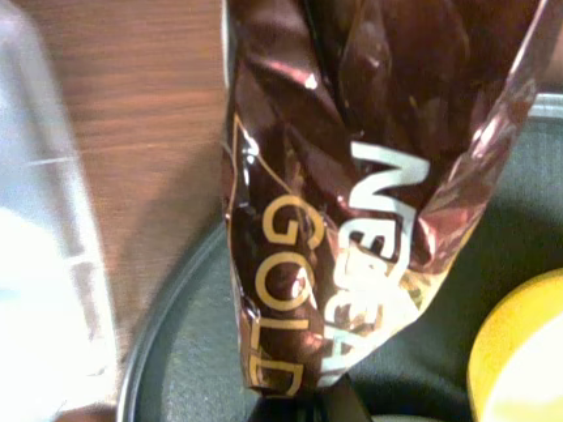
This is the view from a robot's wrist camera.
> How far is the spot at pixel (105,184) from me, looking through this camera in centimetres? Roughly is fine. Say it as you would aloud.
twenty centimetres
> In this image, is the spot at pixel (207,204) over 40 centimetres away from the camera? Reply YES or NO.
NO
> depth of the spot at pixel (478,391)
In centimetres, please. Roughly is fine. Say it as you would aloud.
nineteen centimetres
> Let me know the depth of the spot at pixel (7,264). In centimetres, please. Roughly is fine. Say it as you would aloud.
twenty centimetres
> What's the depth of the spot at pixel (79,416) in this frame in centimetres? Roughly is fine. Say it as you would aloud.
twenty-three centimetres
> What's the spatial distance between the spot at pixel (94,307) and the spot at pixel (105,184) in centimetres? Roughly is fine. Say it as you would aloud.
six centimetres
> What's the depth to the spot at pixel (94,307) in centimetres? Roughly is fine. Say it as you would aloud.
twenty-one centimetres
